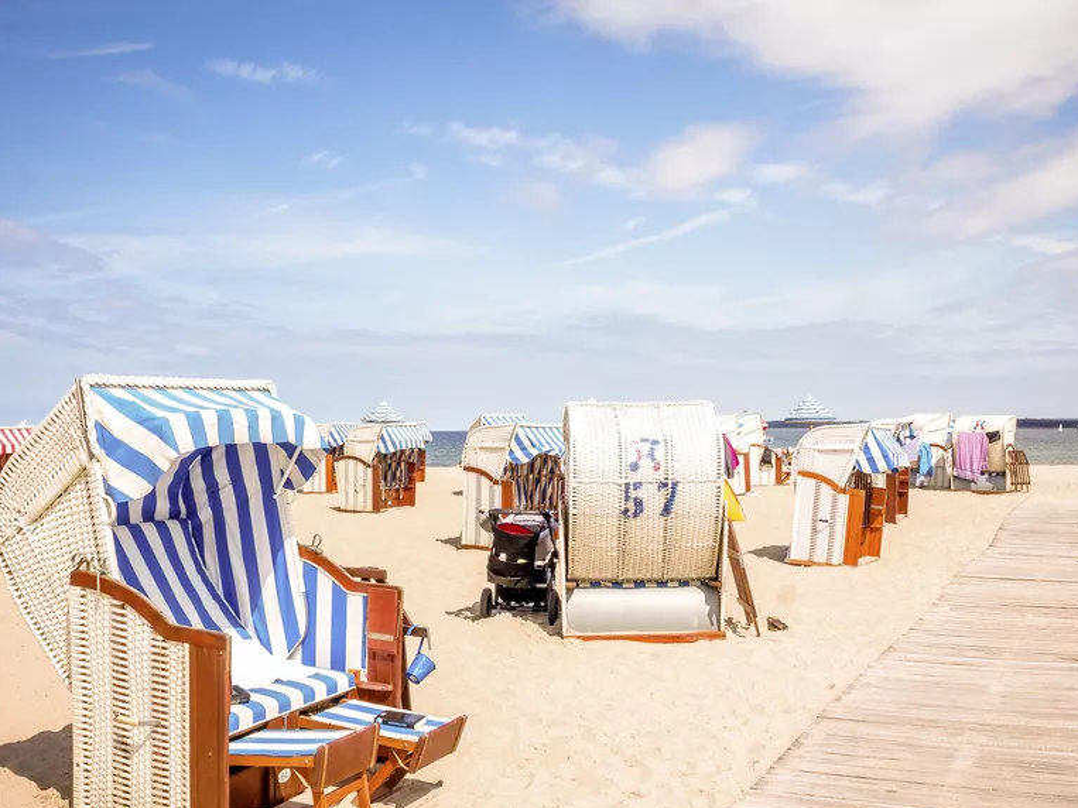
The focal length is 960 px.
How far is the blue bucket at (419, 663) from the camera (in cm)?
721.9
